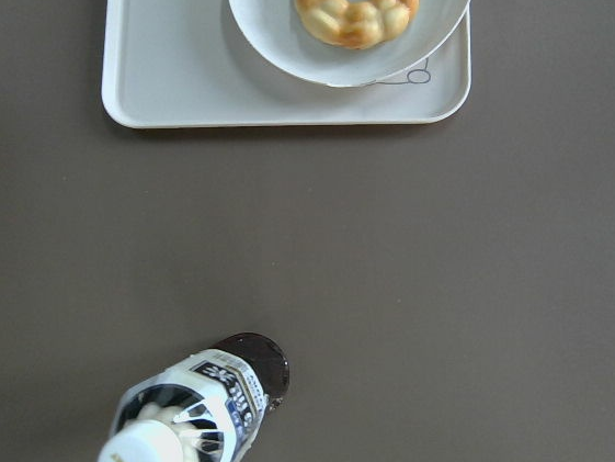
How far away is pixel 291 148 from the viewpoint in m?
0.413

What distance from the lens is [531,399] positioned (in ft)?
1.221

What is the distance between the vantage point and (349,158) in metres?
0.406

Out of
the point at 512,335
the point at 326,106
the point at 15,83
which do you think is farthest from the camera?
the point at 15,83

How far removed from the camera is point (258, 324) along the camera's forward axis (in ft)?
1.309

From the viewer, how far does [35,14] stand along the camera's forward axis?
45.2 cm

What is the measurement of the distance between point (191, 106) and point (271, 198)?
0.104 meters

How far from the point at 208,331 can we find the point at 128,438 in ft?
0.618

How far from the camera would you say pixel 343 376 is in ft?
1.272

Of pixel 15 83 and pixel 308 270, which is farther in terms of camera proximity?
pixel 15 83

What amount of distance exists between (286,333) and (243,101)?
0.631 feet

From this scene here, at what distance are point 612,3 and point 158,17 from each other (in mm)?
371

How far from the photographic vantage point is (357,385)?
38.6cm

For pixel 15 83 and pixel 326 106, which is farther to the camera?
pixel 15 83

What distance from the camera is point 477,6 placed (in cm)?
40.8

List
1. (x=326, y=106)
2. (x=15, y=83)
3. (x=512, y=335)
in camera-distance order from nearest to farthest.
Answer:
(x=512, y=335) → (x=326, y=106) → (x=15, y=83)

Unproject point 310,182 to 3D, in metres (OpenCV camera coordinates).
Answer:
(0.003, -0.039, 0.408)

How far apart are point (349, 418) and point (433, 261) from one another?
0.441ft

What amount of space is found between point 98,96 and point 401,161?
26.7cm

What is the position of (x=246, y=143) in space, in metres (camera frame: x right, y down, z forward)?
(-0.051, -0.073, 0.417)

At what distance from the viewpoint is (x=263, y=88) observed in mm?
419

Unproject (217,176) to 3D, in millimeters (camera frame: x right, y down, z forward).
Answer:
(-74, -45, 417)

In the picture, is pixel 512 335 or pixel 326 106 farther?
pixel 326 106
